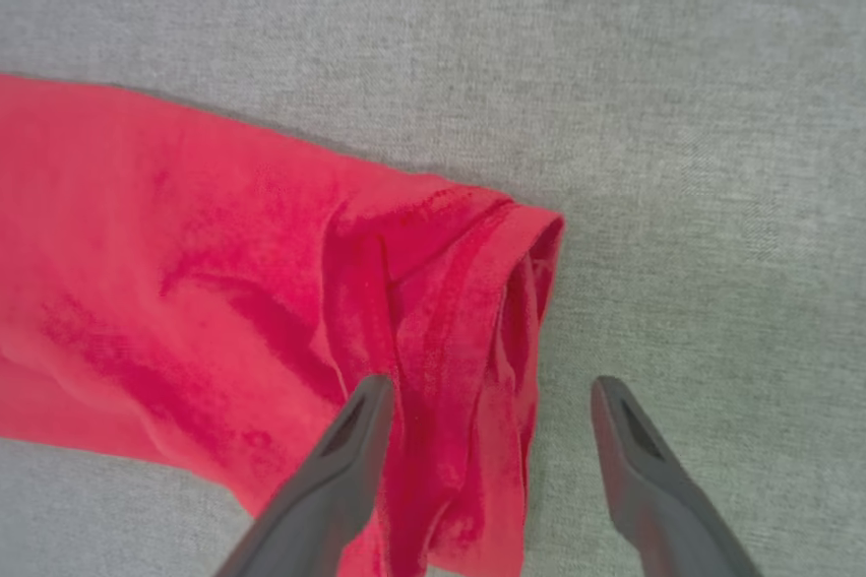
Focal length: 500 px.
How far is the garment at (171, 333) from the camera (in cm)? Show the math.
Actual span ≈ 12.6 cm
Edges: (137, 458), (230, 120)
Span in pixels = sqrt((230 - 137)^2 + (458 - 120)^2) = 351 px
Depth = focal length * actual span / span in pixels = 500 * 12.6 / 351 = 17.9 cm
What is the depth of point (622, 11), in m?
0.139
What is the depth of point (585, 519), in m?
0.153
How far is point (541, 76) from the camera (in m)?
0.144
